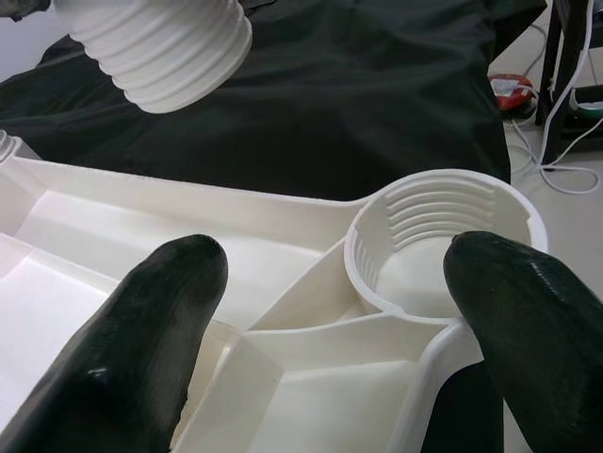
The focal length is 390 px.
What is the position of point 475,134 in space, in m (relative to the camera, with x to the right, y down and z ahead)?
(0.095, -0.051, 0.214)

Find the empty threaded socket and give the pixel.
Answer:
(443, 242)

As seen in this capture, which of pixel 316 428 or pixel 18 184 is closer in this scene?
pixel 316 428

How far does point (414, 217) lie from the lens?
140 millimetres

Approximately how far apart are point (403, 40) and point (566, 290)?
0.306m

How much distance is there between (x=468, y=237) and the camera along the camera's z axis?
0.306 feet

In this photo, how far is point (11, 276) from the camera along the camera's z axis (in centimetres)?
25.3

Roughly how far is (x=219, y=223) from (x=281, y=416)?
0.346 ft

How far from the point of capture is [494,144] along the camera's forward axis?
21.1 cm

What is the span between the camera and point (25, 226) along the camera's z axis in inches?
11.24

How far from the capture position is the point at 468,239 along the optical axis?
0.303 ft

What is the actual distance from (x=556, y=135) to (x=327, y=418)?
106.4 cm

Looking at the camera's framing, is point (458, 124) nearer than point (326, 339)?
No

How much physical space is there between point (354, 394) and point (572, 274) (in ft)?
0.263

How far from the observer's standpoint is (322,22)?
40.0 cm

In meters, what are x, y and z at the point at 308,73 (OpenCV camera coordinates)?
(0.003, -0.136, 0.340)

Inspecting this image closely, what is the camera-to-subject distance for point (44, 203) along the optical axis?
296 mm

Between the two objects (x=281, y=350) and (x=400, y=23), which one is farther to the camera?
(x=400, y=23)
